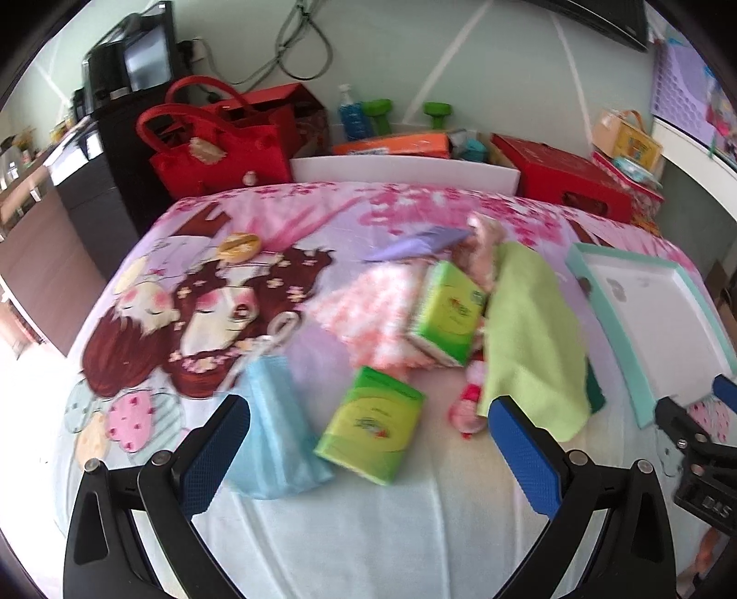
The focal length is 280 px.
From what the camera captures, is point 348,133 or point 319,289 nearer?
point 319,289

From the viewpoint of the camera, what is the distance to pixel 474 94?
0.515 meters

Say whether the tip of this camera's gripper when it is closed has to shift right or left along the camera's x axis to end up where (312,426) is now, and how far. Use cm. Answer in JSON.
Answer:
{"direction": "left", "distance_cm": 3.6}

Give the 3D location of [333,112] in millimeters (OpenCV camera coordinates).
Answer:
(-88, -534, 595)

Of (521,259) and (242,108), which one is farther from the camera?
(242,108)

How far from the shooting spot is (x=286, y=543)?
12.6cm

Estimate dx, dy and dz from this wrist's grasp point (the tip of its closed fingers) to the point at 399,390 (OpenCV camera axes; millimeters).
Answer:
(20, 10, 39)

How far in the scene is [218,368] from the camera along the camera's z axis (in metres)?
0.207

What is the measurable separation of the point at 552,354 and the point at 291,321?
201 millimetres

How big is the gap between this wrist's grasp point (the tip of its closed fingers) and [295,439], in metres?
0.058

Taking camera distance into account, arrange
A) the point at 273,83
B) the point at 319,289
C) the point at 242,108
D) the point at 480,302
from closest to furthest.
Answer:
the point at 480,302, the point at 319,289, the point at 242,108, the point at 273,83

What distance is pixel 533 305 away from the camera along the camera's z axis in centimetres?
17.3

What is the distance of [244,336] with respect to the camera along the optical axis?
22.8cm

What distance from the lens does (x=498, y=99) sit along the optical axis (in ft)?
1.670

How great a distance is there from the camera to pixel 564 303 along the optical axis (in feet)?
0.626

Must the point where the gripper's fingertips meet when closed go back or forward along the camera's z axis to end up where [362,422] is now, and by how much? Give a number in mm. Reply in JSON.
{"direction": "forward", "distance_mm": 24}

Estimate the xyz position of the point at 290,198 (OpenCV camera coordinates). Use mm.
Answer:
(-115, -179, 391)

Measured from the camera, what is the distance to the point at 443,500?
0.142 meters

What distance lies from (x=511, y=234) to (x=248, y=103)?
470 millimetres

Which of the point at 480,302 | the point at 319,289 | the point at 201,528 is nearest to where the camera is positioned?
the point at 201,528

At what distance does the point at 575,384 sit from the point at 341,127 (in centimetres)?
74.5

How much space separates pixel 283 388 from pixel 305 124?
0.555 meters

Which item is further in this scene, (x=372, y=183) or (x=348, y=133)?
(x=348, y=133)

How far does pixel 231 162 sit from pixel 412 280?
0.433m

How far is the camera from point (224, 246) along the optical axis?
290 millimetres

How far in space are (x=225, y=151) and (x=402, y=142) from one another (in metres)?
0.313

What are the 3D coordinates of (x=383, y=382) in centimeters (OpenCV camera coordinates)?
(1.0, 3.9, 17.0)
